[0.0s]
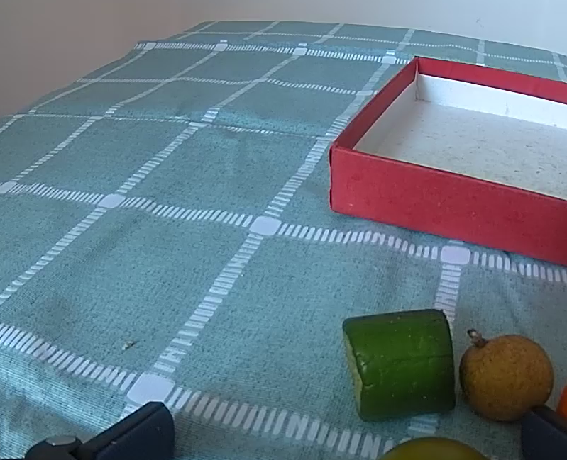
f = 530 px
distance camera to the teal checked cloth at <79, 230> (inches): 10
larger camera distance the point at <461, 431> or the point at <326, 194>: point at <326, 194>
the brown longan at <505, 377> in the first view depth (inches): 5
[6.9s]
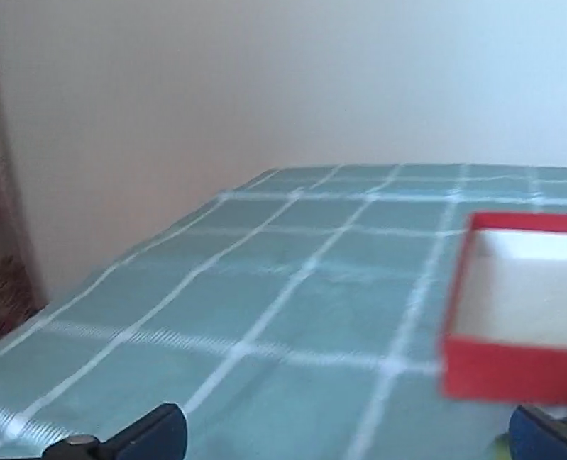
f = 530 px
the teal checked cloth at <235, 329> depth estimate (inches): 13
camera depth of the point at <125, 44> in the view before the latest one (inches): 33
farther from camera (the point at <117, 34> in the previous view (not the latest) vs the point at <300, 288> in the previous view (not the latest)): point at <117, 34> in the previous view (not the latest)
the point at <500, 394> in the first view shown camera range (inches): 5
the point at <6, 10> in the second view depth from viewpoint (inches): 35
